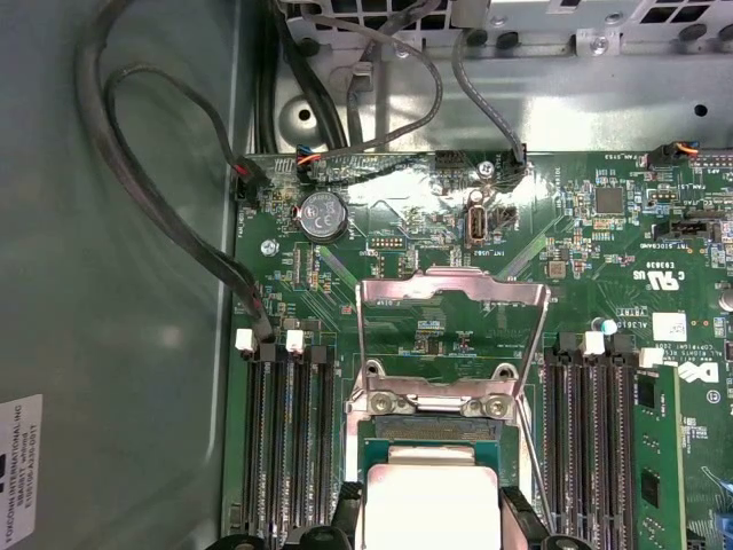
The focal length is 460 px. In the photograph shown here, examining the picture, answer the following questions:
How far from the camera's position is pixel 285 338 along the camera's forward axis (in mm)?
197

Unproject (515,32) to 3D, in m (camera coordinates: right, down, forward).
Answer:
(0.070, -0.116, 0.213)

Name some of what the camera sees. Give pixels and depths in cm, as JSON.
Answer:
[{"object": "thin metal-frame cpu cover", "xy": [451, 283], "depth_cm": 14.2}]

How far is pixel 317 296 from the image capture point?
7.81 inches

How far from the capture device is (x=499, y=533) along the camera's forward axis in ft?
0.461

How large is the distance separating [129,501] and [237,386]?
0.218ft

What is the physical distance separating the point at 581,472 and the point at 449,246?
4.10 inches

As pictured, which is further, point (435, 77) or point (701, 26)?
point (701, 26)

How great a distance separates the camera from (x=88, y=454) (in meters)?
0.115

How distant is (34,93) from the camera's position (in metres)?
0.093

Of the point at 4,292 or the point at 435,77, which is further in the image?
the point at 435,77

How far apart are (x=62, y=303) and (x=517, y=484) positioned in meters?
0.169

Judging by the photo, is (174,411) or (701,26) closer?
(174,411)

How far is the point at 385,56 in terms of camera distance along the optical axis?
0.726 feet

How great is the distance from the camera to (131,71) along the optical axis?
0.397ft

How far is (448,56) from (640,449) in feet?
0.627

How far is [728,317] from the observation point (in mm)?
183

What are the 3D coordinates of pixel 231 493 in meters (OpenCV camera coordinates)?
(-0.057, 0.090, 0.191)
